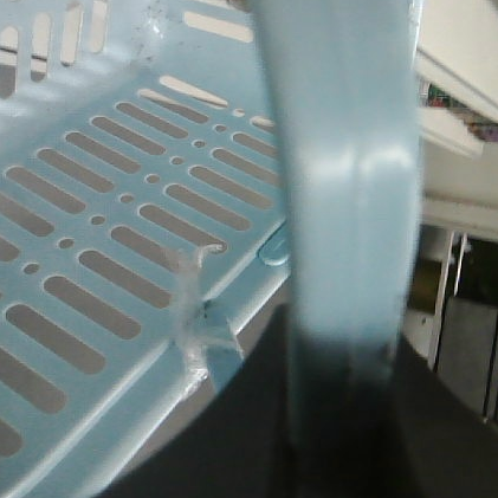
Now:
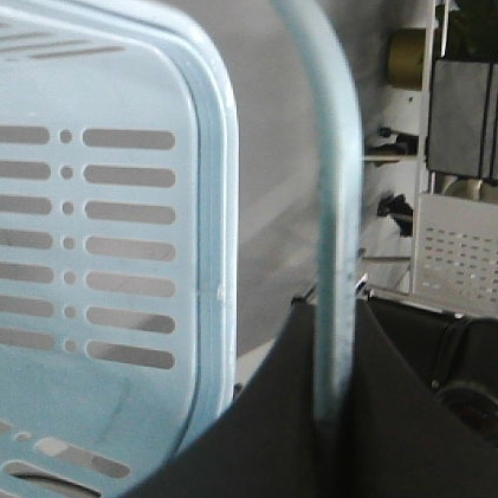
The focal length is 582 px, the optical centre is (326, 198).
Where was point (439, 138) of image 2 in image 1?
[447, 367]
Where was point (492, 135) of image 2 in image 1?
[497, 378]
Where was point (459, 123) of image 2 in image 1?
[466, 360]
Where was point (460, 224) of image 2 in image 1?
hidden
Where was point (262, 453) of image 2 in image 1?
on the gripper
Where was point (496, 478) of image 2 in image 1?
on the gripper
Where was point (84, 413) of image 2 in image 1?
out of view
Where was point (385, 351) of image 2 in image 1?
on the gripper
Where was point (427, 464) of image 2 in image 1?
on the gripper
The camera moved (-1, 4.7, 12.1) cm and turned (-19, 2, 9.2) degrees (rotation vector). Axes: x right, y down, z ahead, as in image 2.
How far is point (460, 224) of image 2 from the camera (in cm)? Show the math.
Match in image 1: hidden, so can't triangulate
Depth ≈ 211.0 cm
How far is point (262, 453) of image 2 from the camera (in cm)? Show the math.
Match in image 1: it moves with the camera, so can't triangulate
Depth ≈ 6.8 cm
